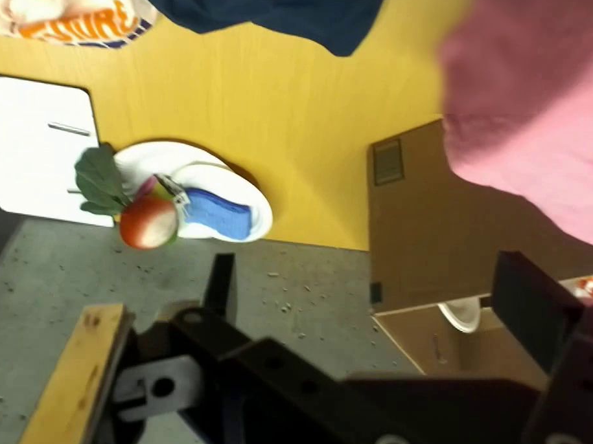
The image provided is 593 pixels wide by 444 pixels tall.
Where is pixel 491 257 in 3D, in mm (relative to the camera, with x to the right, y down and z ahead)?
(191, 35, 473)

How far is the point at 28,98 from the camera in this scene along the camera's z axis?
2.070ft

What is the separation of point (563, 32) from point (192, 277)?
0.64 meters

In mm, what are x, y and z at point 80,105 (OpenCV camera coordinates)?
(-293, -158, 636)

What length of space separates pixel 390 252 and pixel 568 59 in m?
0.30

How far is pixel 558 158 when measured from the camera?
0.979ft

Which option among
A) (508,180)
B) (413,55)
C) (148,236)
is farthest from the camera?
(148,236)

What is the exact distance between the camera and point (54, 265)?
0.78 m

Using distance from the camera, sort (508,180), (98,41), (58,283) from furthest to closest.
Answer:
(58,283)
(98,41)
(508,180)

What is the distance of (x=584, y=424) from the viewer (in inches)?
3.00

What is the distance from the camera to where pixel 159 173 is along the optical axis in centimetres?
73.0

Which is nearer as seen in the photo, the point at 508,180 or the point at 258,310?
the point at 508,180

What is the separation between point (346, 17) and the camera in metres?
0.48

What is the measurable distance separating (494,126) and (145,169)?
1.776 ft

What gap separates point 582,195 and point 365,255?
565mm

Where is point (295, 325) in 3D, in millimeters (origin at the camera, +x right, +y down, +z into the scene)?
(-3, 165, 760)

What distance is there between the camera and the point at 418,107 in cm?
61.2

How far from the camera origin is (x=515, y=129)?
1.000ft

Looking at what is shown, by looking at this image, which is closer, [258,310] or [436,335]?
[436,335]

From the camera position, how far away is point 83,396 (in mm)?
87

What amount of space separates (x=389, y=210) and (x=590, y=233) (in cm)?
26.8

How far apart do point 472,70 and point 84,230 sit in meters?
0.70

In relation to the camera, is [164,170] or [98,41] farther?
[164,170]
